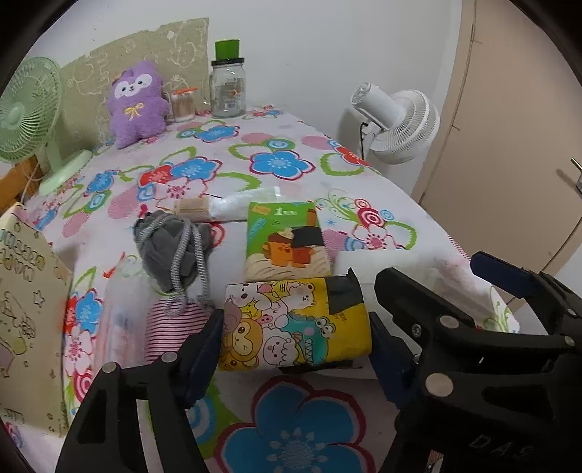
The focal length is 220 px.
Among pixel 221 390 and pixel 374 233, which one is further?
pixel 374 233

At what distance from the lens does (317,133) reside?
0.358 metres

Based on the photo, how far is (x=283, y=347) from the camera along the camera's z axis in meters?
0.094

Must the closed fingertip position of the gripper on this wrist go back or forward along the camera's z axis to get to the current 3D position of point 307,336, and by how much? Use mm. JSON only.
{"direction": "back", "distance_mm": 35}

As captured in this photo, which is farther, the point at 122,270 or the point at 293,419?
the point at 122,270

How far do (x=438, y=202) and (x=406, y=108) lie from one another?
2.230 ft

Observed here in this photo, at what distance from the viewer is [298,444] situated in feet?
0.284

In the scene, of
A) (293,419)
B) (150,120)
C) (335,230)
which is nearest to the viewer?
(293,419)

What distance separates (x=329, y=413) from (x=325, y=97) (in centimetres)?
78.7

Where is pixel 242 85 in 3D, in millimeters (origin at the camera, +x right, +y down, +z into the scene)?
(-110, -364, 372)

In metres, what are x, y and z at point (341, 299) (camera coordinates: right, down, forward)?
(0.024, 0.022, 0.107)

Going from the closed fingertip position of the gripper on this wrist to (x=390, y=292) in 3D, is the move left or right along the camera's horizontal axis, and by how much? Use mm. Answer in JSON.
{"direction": "right", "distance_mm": 45}

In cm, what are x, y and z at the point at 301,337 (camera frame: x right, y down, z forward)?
(0.4, 3.7, 9.5)

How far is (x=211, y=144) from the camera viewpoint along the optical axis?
307 mm

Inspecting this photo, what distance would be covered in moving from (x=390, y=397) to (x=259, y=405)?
2.82 inches

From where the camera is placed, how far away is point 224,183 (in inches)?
9.15

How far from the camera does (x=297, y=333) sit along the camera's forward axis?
0.316 ft

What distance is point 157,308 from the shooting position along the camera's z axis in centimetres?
13.3

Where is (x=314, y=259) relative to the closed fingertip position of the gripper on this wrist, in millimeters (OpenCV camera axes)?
(14, -32, 10)

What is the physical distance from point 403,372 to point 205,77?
26.17 inches

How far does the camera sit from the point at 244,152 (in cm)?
28.7

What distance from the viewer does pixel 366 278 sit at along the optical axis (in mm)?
131

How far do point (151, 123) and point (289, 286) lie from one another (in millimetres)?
464

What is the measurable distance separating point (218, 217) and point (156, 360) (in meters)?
0.133

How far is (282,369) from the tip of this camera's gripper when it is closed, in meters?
0.042

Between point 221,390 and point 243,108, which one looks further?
point 243,108

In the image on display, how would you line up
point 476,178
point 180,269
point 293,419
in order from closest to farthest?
point 293,419
point 180,269
point 476,178
